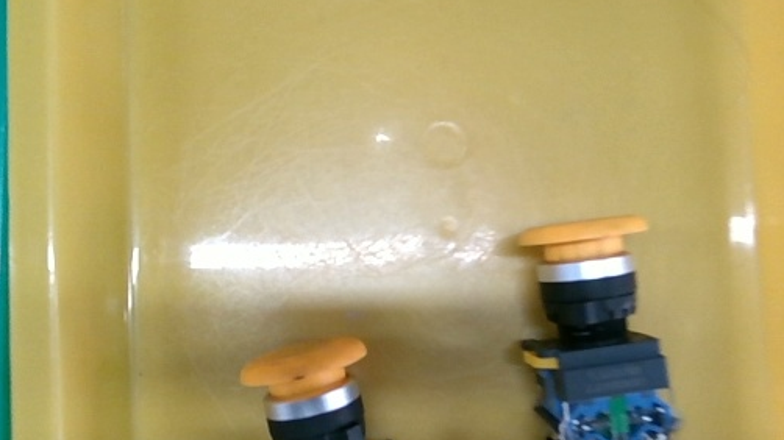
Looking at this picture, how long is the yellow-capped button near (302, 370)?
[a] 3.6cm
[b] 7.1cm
[a] 3.6cm
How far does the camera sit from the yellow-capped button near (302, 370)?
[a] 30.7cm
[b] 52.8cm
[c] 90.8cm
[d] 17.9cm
[d] 17.9cm
